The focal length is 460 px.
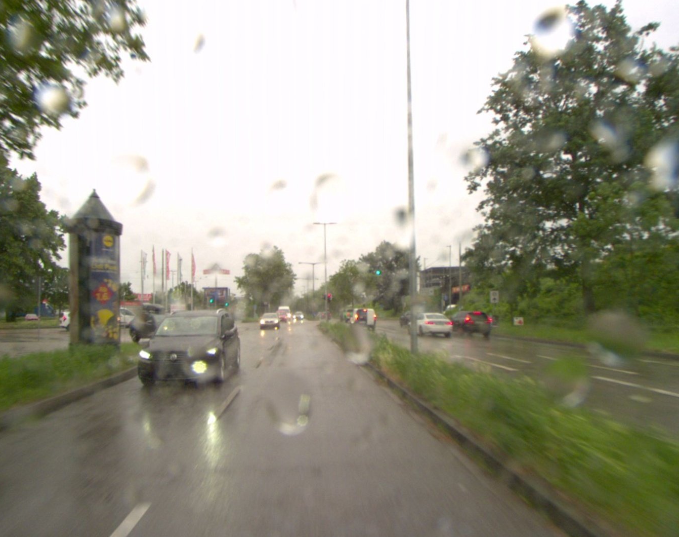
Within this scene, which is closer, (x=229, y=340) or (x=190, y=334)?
(x=229, y=340)

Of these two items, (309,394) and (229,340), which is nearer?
(309,394)

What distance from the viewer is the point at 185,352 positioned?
918cm

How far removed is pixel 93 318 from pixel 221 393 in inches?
263

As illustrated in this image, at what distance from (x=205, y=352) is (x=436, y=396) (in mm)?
5085

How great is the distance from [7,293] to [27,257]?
10.4 metres

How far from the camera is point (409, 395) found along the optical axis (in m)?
7.97

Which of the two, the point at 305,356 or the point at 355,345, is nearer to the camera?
the point at 305,356

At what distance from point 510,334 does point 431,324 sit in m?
6.45

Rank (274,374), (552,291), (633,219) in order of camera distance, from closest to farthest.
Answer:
1. (274,374)
2. (633,219)
3. (552,291)

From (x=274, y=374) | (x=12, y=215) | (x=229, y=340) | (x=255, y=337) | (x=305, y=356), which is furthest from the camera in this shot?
(x=12, y=215)

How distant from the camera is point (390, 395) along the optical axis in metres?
8.70

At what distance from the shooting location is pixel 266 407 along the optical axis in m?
7.67

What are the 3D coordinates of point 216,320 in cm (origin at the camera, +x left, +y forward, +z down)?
(308, 1094, 129)

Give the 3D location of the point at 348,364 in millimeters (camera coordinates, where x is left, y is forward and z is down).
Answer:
(-185, 14158, 2997)

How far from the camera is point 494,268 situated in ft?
127

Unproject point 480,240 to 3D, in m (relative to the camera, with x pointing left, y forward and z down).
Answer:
(-10.75, 37.80, -2.04)

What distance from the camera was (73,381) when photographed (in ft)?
29.0

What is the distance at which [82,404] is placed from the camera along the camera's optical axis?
27.4 ft

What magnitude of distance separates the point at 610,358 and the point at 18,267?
197 feet

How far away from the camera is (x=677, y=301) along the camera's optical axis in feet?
95.9

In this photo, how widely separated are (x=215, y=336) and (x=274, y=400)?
143 inches

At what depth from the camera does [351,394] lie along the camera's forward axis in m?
8.92
